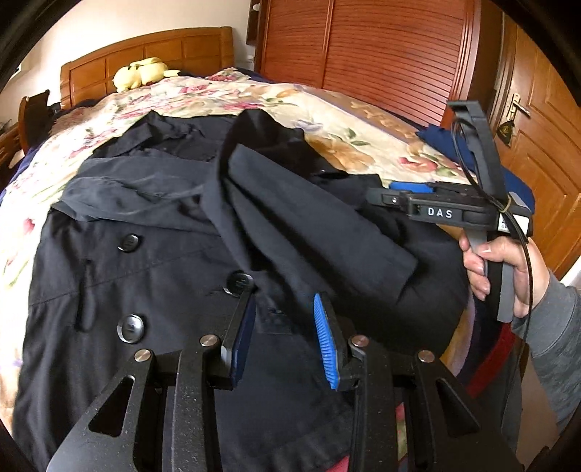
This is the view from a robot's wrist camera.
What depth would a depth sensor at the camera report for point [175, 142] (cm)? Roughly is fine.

35 cm

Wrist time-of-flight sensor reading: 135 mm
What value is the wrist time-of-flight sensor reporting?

The wrist time-of-flight sensor is reporting 135 mm.

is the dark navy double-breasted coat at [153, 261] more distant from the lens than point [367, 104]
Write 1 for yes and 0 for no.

0

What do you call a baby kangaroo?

A joey

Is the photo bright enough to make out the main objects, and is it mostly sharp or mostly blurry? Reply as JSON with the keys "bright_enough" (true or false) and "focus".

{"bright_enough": true, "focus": "mostly sharp"}

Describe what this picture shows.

A dark garment with large buttons is spread out on a bed with a floral cover, while a person's hand holds a black gripper device on the right and gripper fingers reach in from the bottom edge.

